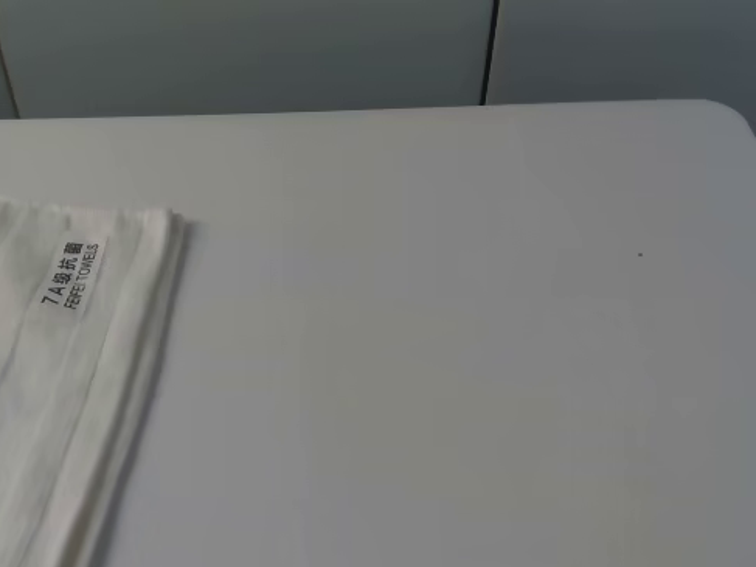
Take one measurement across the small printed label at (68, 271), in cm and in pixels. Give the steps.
True size: about 2.7 cm
Edges: (50, 266), (95, 280)
Size in pixels = sqrt((95 - 50)^2 + (280 - 266)^2) = 47 px
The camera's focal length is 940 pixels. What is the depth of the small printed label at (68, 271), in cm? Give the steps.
Depth = focal length * true size / size in pixels = 940 * 2.7 / 47 = 54.0 cm
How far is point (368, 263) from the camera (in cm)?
52.1
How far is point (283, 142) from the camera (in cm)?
59.6
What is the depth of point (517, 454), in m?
0.43
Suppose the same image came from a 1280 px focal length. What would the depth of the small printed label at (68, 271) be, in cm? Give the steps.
Depth = focal length * true size / size in pixels = 1280 * 2.7 / 47 = 73.5 cm
